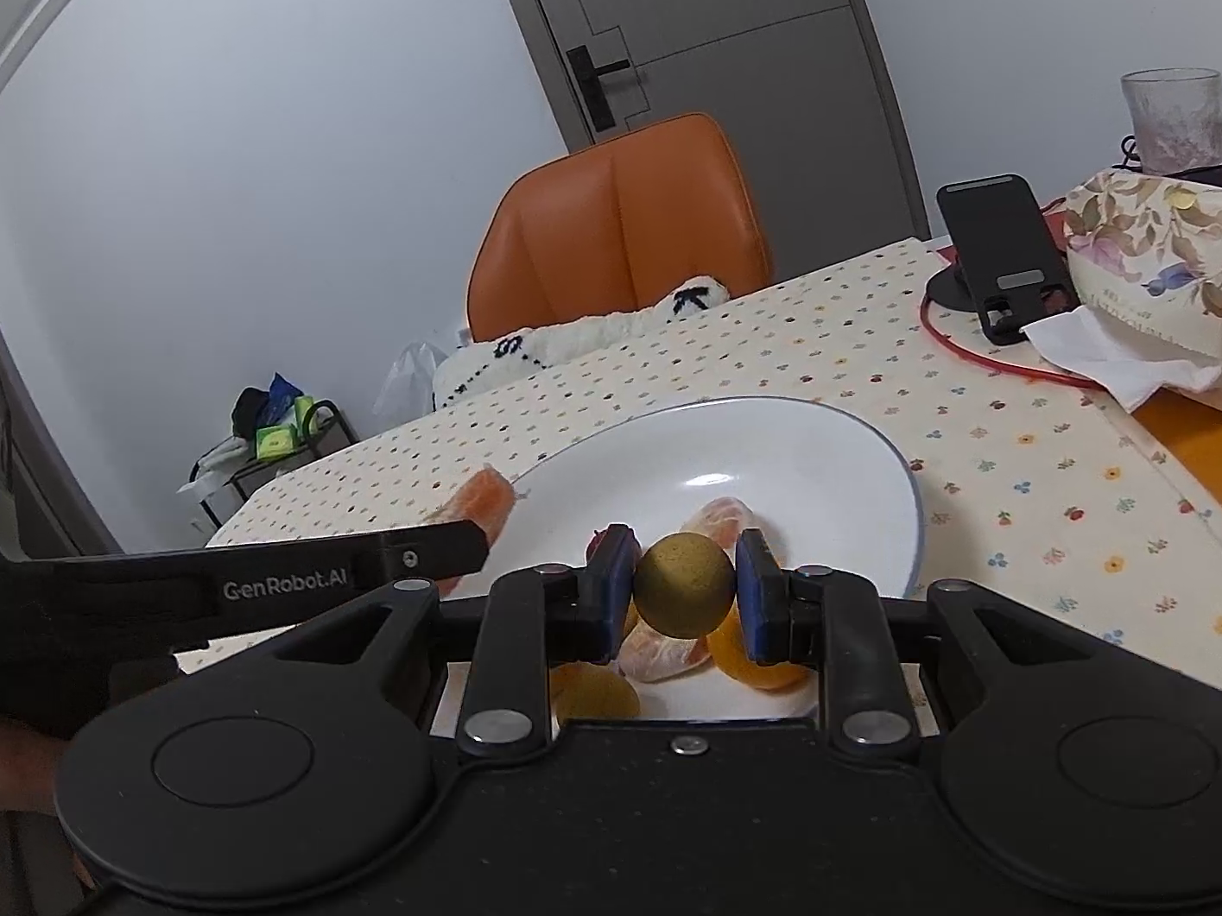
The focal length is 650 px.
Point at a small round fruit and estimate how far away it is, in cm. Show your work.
Pixel: (682, 586)
Edges: (684, 532), (684, 639)
Size in the image = 639 - 532 = 107 px
True size ~ 2.2 cm
Distance = focal length * true size / size in the image = 650 * 2.2 / 107 = 13.4 cm
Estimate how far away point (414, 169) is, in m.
1.602
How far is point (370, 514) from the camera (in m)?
0.428
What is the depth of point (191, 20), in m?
1.299
